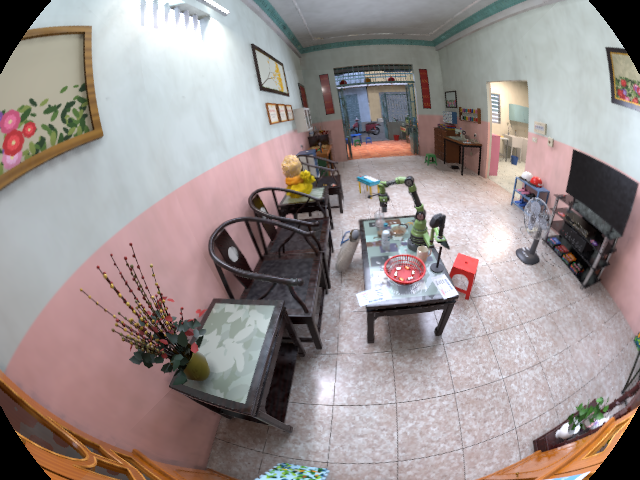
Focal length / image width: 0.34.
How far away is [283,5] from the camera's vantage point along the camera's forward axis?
6.534 ft

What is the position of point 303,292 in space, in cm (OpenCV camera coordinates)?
(-11.0, 35.0, 141.7)

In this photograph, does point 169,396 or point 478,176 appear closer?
point 169,396

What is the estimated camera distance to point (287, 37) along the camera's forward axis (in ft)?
10.510

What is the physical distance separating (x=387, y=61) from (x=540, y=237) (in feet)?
19.146

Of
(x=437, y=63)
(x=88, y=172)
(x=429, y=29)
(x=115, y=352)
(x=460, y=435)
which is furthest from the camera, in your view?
(x=437, y=63)

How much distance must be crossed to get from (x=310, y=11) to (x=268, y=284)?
451.4 cm

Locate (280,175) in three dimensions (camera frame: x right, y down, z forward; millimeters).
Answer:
(-545, -891, 2875)

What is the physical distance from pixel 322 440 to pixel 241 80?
121.40 inches

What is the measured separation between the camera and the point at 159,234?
2.972 feet

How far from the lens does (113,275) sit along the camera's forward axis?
1.994ft

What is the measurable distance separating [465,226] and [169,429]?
3.503 m

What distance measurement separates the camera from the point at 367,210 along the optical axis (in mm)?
3263

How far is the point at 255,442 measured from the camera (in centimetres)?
90.2

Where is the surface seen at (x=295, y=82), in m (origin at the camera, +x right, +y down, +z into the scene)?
(-0.562, -3.616, 4.053)

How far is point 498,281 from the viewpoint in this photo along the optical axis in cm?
159.8

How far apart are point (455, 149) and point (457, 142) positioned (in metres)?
1.029

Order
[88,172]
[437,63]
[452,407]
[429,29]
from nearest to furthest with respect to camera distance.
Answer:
[88,172] < [452,407] < [429,29] < [437,63]

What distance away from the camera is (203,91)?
46.67 inches

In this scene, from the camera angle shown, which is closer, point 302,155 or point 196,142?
point 196,142

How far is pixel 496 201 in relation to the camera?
2.875 meters

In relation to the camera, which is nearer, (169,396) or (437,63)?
(169,396)

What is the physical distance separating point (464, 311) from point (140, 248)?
7.338 feet
